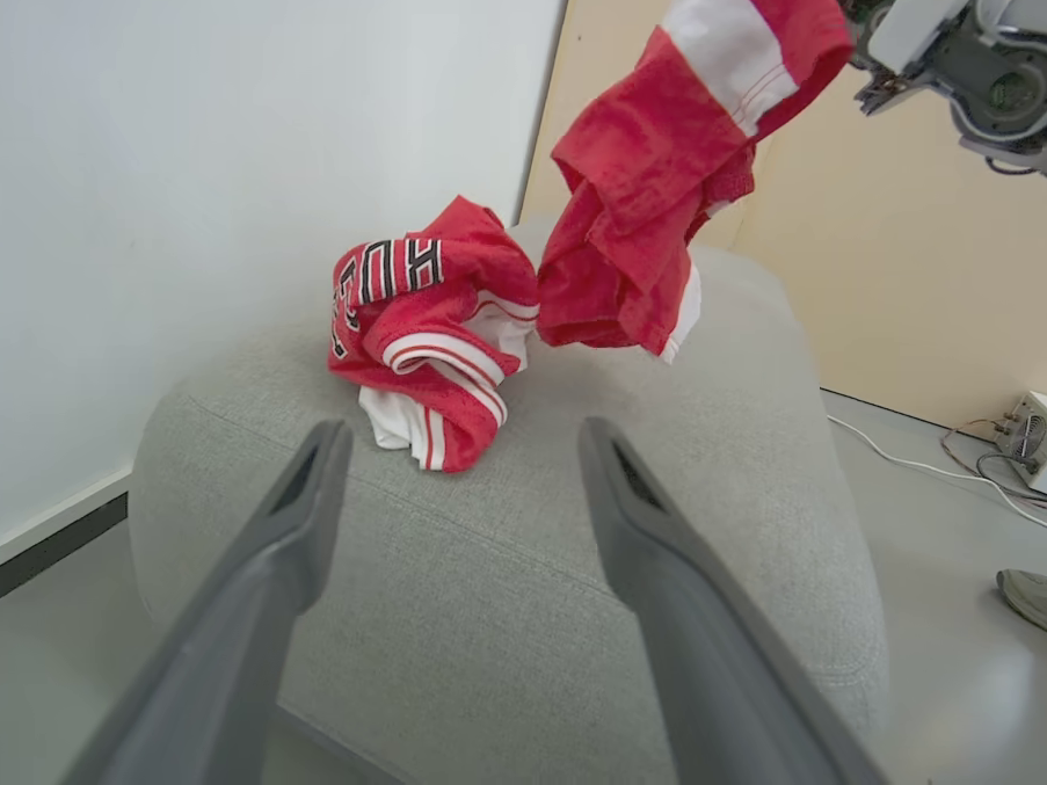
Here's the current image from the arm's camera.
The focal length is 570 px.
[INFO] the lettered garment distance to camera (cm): 36.1
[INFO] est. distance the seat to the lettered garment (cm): 17.8
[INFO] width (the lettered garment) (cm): 14.4
